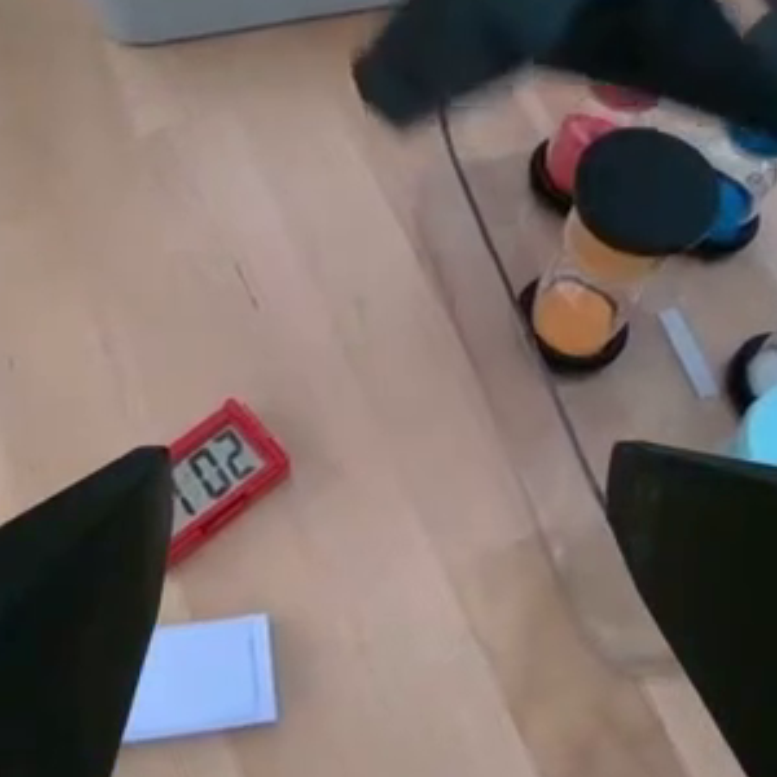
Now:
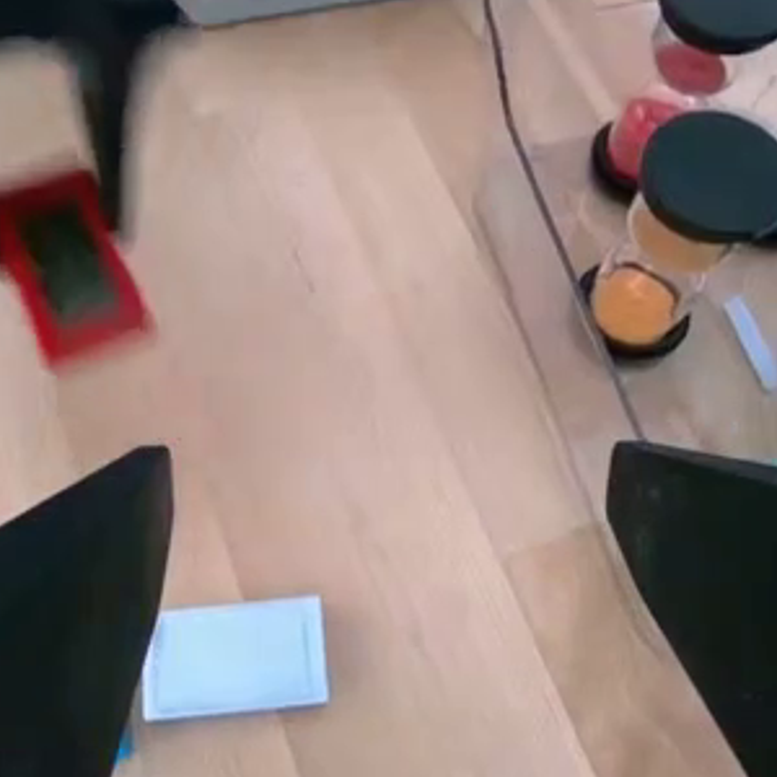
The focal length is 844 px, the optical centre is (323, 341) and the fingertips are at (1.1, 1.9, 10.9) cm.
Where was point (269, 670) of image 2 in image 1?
[218, 691]
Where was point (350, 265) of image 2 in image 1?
[294, 280]
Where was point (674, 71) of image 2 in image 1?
[606, 88]
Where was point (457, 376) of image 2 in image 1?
[400, 390]
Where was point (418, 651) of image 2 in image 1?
[365, 666]
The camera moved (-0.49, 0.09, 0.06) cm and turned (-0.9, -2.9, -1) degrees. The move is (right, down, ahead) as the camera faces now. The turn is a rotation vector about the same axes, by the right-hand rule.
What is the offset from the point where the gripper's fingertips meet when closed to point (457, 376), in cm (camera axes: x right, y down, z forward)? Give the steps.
Match in image 1: (400, 390)
Lens distortion: small, but the point shifts too little to triangulate reliably
Depth by eye ≈ 34.1 cm
Right of the camera = (x - centre x) * depth / focal length = (457 - 323) * 34.1 / 844 = 5.4 cm
Down from the camera = (y - centre y) * depth / focal length = (376 - 341) * 34.1 / 844 = 1.4 cm
Offset = (right, down, depth) - fingertips = (5.4, 1.4, 34.1) - (1.1, 1.9, 10.9) = (4.3, -0.5, 23.2) cm
Between the fingers? no
